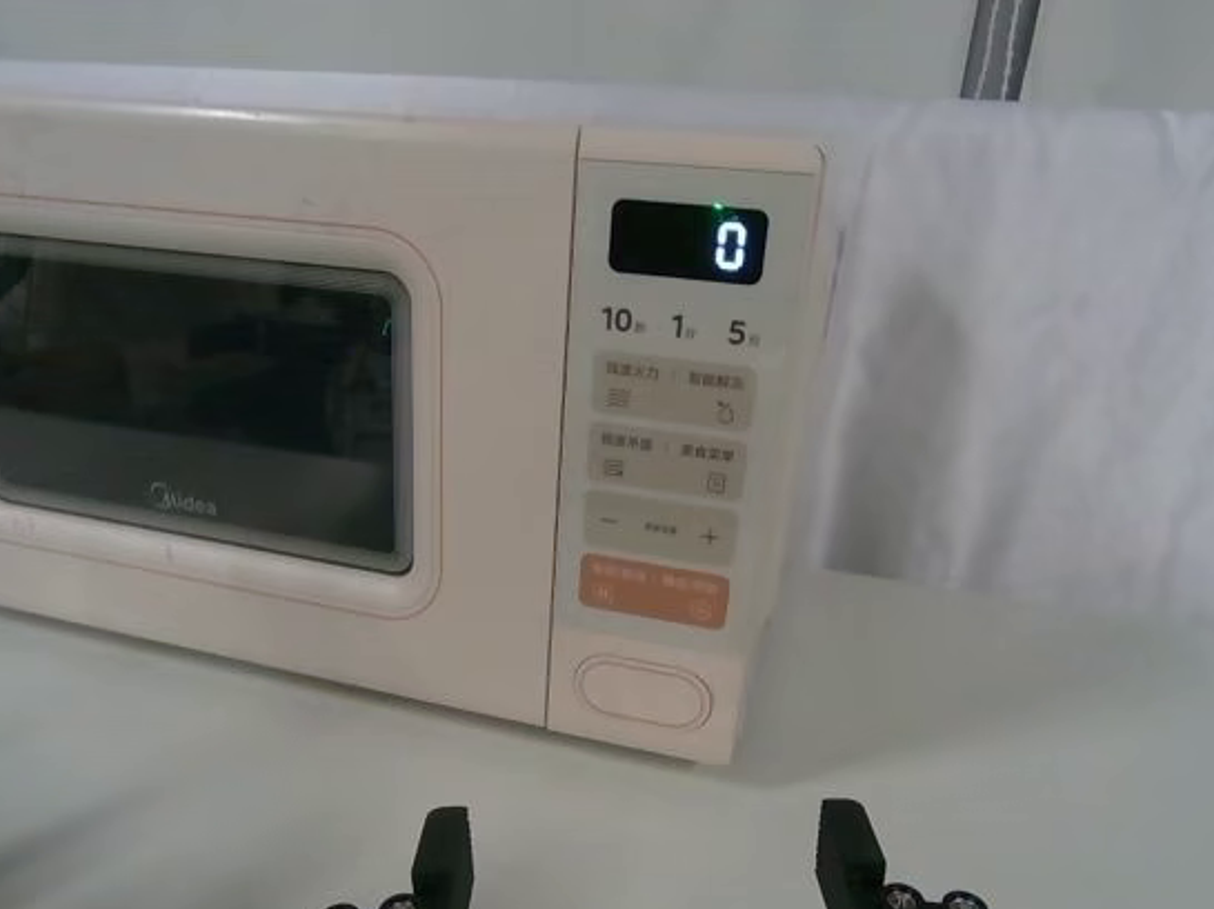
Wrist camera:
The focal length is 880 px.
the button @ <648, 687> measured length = 5.7 cm
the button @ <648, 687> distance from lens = 35.8 cm
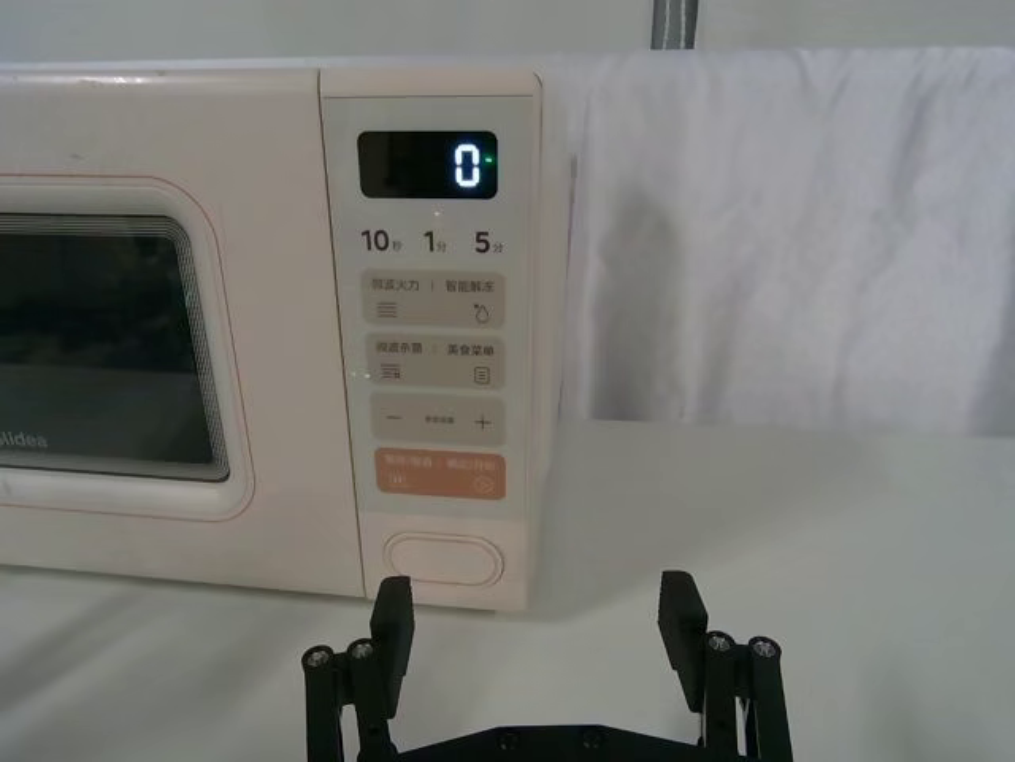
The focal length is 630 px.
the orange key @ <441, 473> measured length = 5.8 cm
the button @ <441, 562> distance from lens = 29.7 cm
